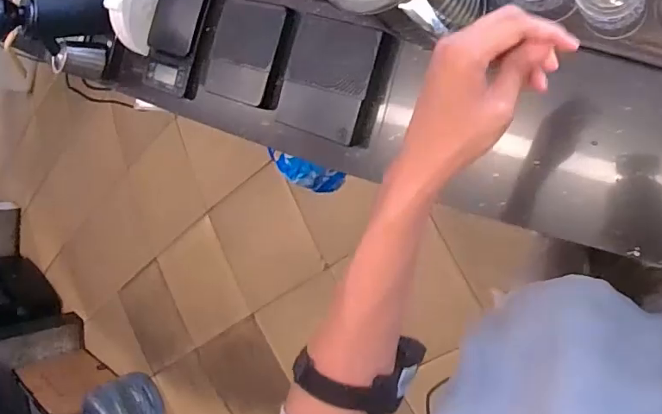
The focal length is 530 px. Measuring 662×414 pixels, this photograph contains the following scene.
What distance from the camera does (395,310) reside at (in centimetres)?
39.1

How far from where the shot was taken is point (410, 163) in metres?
0.348

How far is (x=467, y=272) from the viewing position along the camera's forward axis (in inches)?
59.10

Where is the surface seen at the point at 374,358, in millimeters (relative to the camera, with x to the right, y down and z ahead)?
(26, 109, 380)

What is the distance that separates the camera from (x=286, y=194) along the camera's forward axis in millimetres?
1897

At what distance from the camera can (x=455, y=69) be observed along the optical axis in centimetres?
31.8

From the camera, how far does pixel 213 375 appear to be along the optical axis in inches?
90.62

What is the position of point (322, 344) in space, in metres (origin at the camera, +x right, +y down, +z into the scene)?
(-0.011, 0.098, 0.383)

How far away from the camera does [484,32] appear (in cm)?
31.8

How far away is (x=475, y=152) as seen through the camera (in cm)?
34.0

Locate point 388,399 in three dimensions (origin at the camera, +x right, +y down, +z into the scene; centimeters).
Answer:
(3.6, 15.1, 40.7)

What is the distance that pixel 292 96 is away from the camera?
0.734 metres
